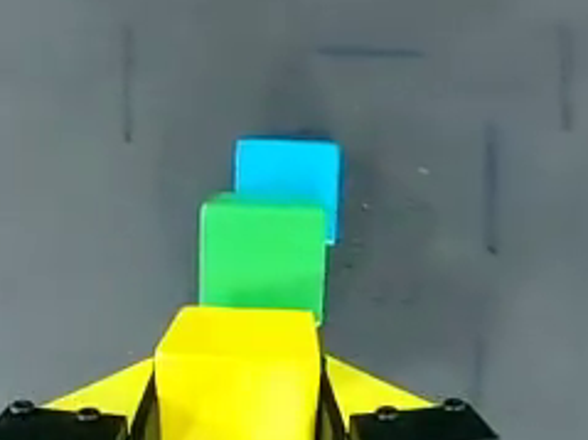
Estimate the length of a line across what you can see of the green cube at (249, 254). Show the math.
Physical size ≈ 3.0 cm
Edges: (201, 249), (326, 264)
Size in the image = √((326 − 201)² + (264 − 249)²) = 126 px
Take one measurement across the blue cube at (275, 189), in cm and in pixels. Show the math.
Physical size ≈ 3.0 cm
Edges: (236, 188), (339, 192)
Size in the image = √((339 − 236)² + (192 − 188)²) = 103 px
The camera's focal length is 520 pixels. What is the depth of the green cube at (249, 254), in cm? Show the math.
Distance = focal length × physical size / size in the image = 520 × 3.0 / 126 = 12.4 cm
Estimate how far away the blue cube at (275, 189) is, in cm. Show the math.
Distance = focal length × physical size / size in the image = 520 × 3.0 / 103 = 15.1 cm
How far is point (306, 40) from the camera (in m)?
0.176
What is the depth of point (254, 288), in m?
0.123
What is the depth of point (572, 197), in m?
0.168
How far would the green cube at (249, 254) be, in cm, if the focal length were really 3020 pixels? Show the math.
Distance = focal length × physical size / size in the image = 3020 × 3.0 / 126 = 71.9 cm
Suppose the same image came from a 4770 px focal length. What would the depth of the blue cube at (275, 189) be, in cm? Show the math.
Distance = focal length × physical size / size in the image = 4770 × 3.0 / 103 = 138.9 cm
